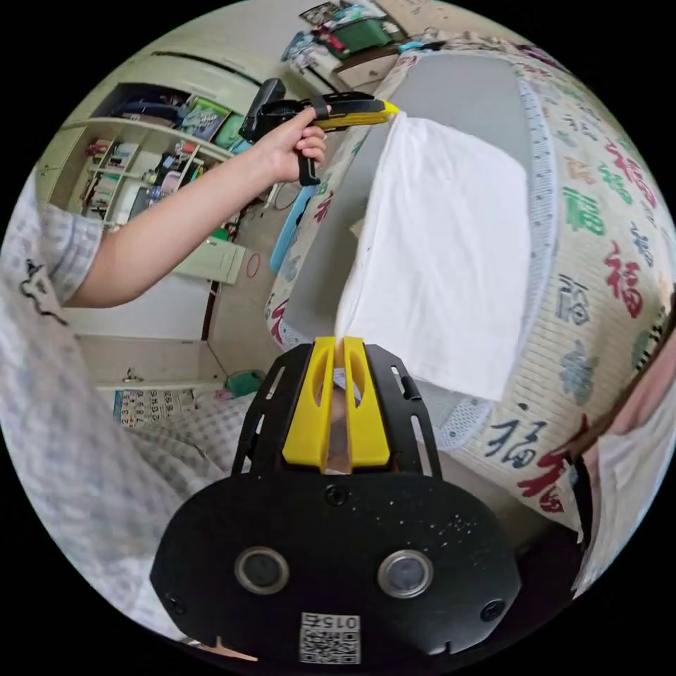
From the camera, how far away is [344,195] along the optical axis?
439 mm

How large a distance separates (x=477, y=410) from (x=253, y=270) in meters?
2.112

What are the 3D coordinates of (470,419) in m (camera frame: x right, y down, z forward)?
(0.218, 0.123, 0.279)

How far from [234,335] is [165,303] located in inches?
50.16

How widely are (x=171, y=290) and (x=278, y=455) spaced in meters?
3.094

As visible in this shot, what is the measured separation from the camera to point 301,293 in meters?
0.510

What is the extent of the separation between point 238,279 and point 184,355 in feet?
4.160

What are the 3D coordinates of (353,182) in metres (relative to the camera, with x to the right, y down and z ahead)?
(0.034, -0.438, 0.427)

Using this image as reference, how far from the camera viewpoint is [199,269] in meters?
1.717

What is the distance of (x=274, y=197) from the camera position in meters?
1.707

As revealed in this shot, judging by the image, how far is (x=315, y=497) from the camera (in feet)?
0.146

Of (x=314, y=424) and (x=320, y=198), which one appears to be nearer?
(x=314, y=424)

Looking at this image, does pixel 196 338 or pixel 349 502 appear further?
pixel 196 338

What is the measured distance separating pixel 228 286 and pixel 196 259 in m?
0.597

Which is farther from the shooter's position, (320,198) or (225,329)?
(225,329)

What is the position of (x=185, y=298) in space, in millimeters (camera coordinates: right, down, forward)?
(-2168, -663, 2242)

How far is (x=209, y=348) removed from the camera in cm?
253.6

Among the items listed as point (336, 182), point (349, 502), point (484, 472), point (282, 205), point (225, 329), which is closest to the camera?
point (349, 502)

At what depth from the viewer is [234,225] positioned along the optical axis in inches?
85.61

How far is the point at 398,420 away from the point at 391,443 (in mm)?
10

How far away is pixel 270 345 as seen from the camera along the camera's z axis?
5.304 ft

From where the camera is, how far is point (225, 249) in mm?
1830

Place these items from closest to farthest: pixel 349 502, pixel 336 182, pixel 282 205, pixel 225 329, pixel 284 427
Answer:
pixel 349 502 → pixel 284 427 → pixel 336 182 → pixel 282 205 → pixel 225 329
